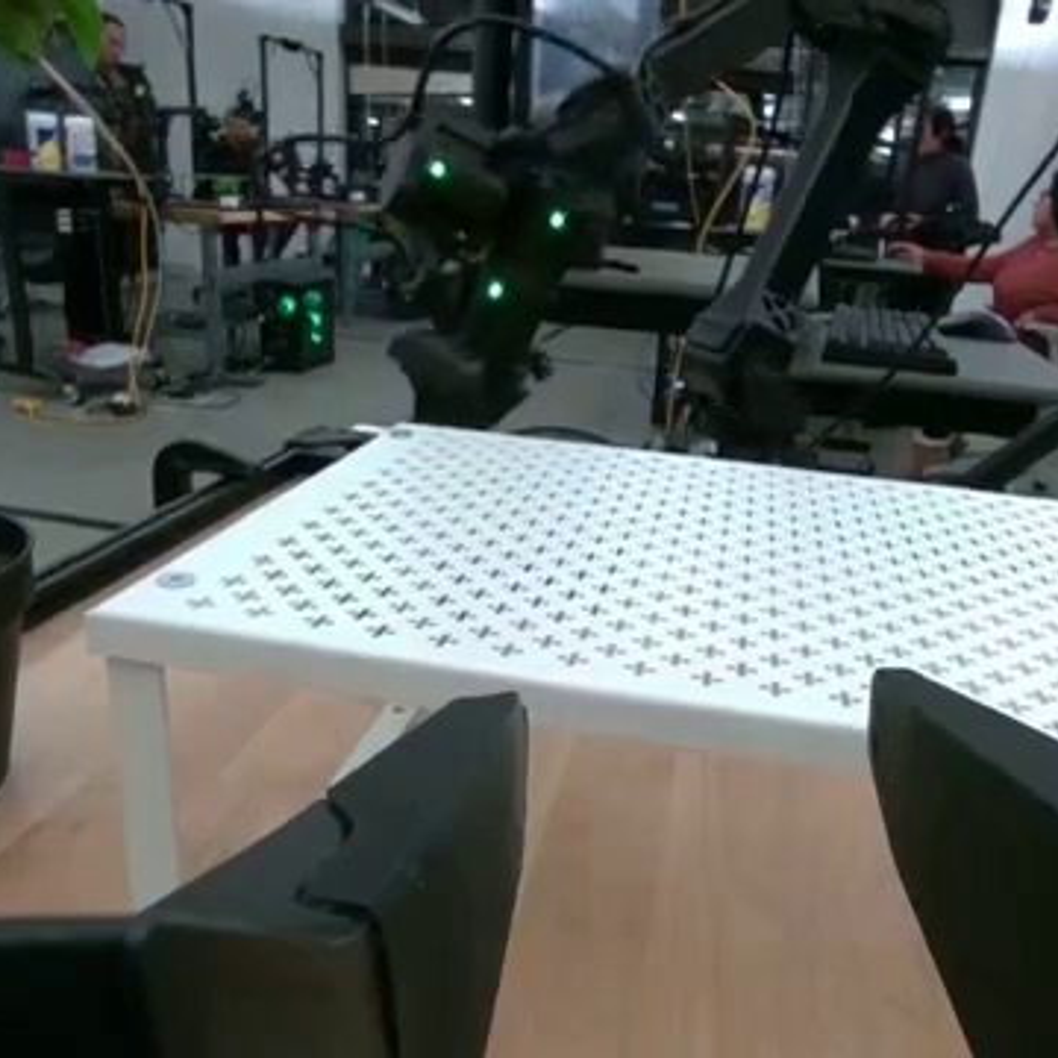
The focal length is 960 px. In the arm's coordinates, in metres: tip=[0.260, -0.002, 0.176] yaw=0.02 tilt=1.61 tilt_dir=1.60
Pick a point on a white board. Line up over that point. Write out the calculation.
White board: at (771, 589)
Going straight down, the gripper lands: below the picture
Gap right in the picture ≈ 0.044 m
Gap up in the picture ≈ 0.168 m
Picture right, in the arm's axes = (cos(yaw), sin(yaw)) = (cos(0.02), sin(0.02)) = (1.000, 0.020)
Picture up, in the arm's axes = (-sin(yaw), cos(yaw)) = (-0.020, 1.000)
Move = gap right × picture right + gap up × picture up = 0.044 × (1.000, 0.020) + 0.168 × (-0.020, 1.000) = (0.041, 0.169) m
Target = tip + move = (0.260, -0.002) + (0.041, 0.169) = (0.301, 0.167) m
Length of the move = √(0.041² + 0.169²) = 0.174 m
Lined up before the move (within 0.02 m)? 0.174 ≥ 0.02, so no
